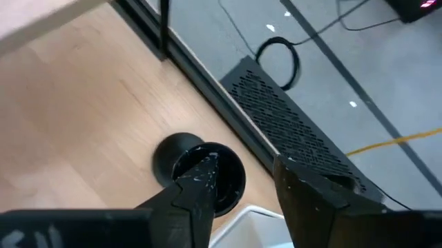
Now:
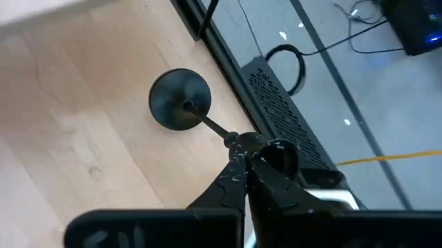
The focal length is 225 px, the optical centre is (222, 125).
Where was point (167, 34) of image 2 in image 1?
[128, 59]
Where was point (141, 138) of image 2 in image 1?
[115, 183]
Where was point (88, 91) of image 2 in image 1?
[45, 142]
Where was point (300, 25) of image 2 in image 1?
[287, 14]
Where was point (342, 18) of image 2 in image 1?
[329, 0]
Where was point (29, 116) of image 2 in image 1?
out of view
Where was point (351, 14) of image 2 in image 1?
out of view
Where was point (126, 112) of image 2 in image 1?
[94, 157]
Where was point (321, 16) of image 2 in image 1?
[307, 1]
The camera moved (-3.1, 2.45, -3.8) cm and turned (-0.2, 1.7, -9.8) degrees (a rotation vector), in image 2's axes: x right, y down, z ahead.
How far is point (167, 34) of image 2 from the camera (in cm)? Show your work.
Match in image 1: (128, 59)
Lens distortion: small
With the camera's turn undone = (128, 59) rotated by (0.2, -1.7, 9.8) degrees = (133, 42)
Parallax in x = 133 − 167 = -34 px
Pixels from centre = 133 − 222 = -89 px
Depth = (focal length × move right − pixels from centre × move ahead) ÷ parallax = (225 × (-3.1) − (-89) × (-3.8)) ÷ (-34) = (-697.5 − 338.2) ÷ (-34) = -1035.7 ÷ (-34) = 30.5 cm
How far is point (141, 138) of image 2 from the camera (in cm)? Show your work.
Match in image 1: (115, 183)
Lens distortion: small
With the camera's turn undone = (115, 183) rotated by (0.2, -1.7, 9.8) degrees = (98, 163)
Parallax in x = 98 − 141 = -43 px
Pixels from centre = 98 − 222 = -124 px
Depth = (focal length × move right − pixels from centre × move ahead) ÷ parallax = (225 × (-3.1) − (-124) × (-3.8)) ÷ (-43) = (-697.5 − 471.2) ÷ (-43) = -1168.7 ÷ (-43) = 27.2 cm
